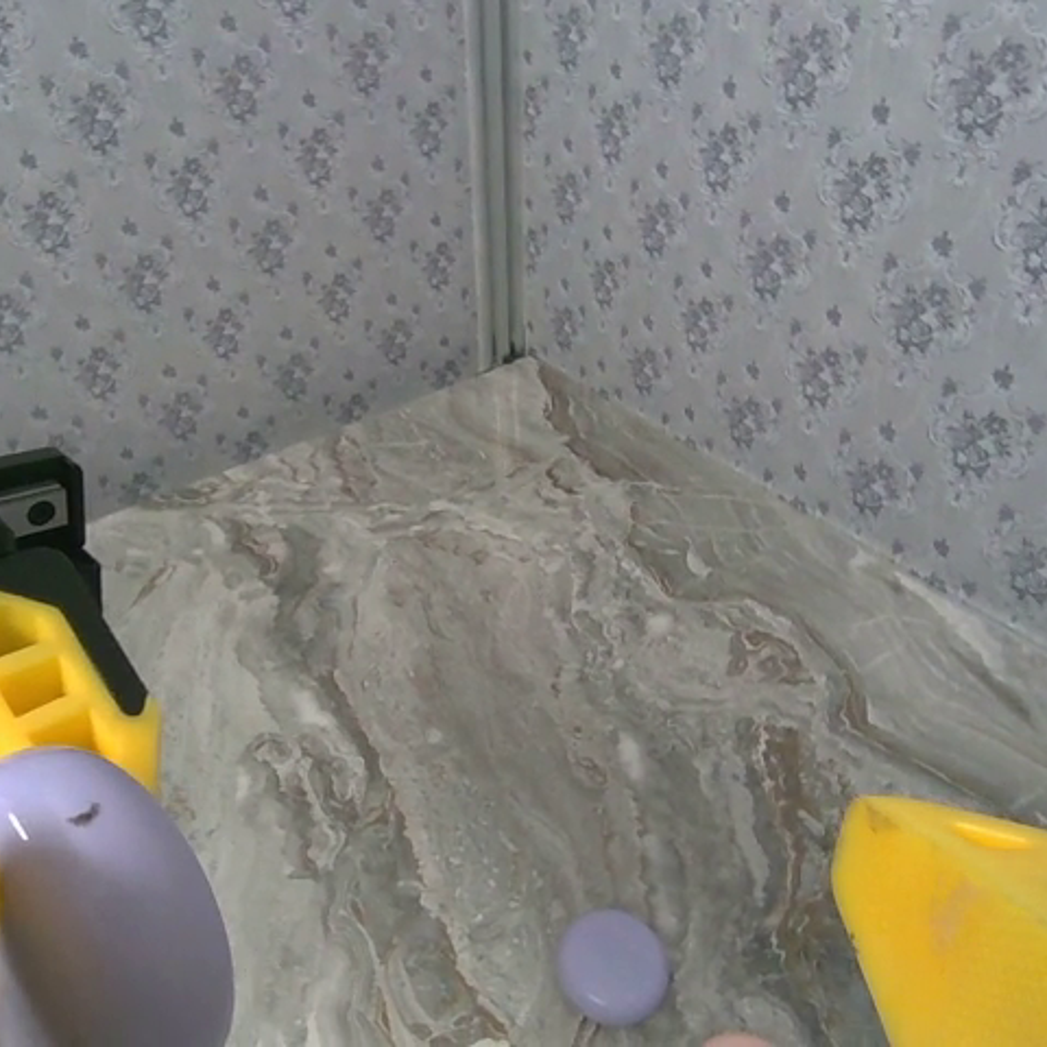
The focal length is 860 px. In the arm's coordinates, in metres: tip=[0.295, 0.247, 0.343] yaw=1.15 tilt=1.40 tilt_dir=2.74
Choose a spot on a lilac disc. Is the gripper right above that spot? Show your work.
Lilac disc: pixel (611, 967)
Going straight down, the gripper lands: below the picture
Error right in the picture ~ 0.067 m
Error up in the picture ~ 0.139 m
Picture right, in the arm's axes = (cos(yaw), sin(yaw)) = (cos(1.15), sin(1.15)) = (0.408, 0.913)
Picture up, in the arm's axes = (-sin(yaw), cos(yaw)) = (-0.913, 0.408)
Move = error right * picture right + error up * picture up = 0.067 * (0.408, 0.913) + 0.139 * (-0.913, 0.408) = (-0.100, 0.118) m
New position = tip + move = (0.295, 0.247) + (-0.100, 0.118) = (0.195, 0.365) m
Length of the move = sqrt((-0.100)**2 + 0.118**2) = 0.155 m
Lined up (within 0.02 m)? 0.155 >= 0.02, so no
